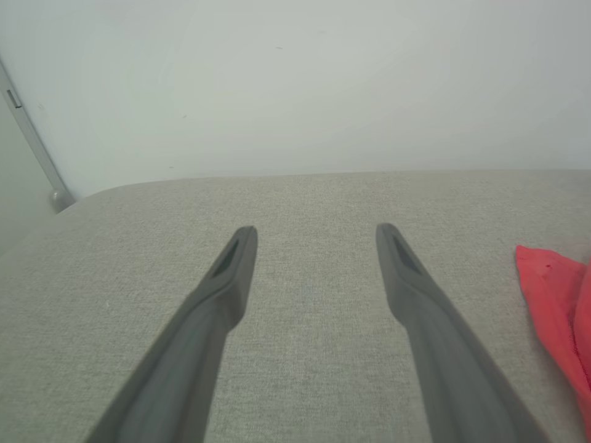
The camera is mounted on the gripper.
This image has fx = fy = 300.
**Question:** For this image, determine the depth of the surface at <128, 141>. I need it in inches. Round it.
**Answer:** 27

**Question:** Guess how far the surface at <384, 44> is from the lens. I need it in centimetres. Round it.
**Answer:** 52

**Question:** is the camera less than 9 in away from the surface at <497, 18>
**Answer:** nope

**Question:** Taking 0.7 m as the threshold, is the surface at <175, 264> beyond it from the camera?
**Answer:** nope

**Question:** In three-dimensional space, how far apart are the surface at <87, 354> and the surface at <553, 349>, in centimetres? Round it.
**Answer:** 31

